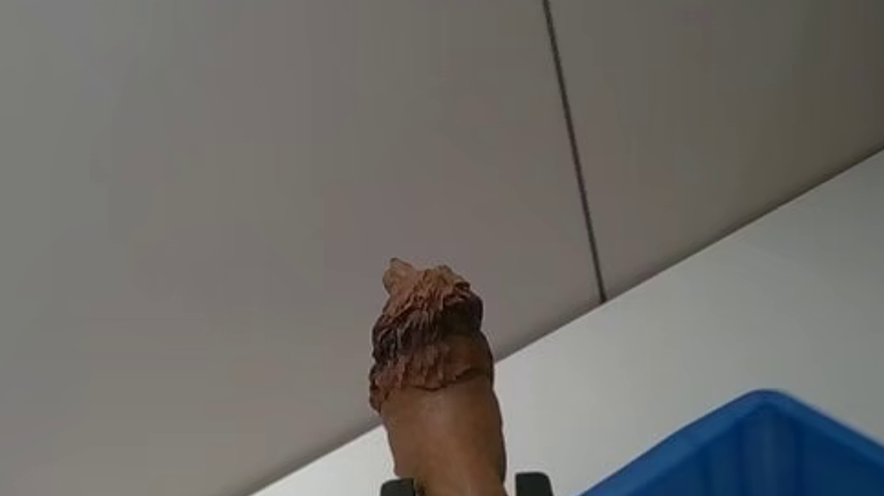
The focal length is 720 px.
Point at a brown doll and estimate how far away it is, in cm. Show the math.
Position in the image: (431, 381)
Opposite edges: (393, 461), (504, 445)
Span in the image = √((504 − 393)² + (461 − 445)²) = 112 px
Actual span ≈ 2.6 cm
Distance = focal length × actual span / span in the image = 720 × 2.6 / 112 = 16.7 cm
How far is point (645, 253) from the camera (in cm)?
60.6
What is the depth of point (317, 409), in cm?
49.7
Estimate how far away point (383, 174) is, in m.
0.477
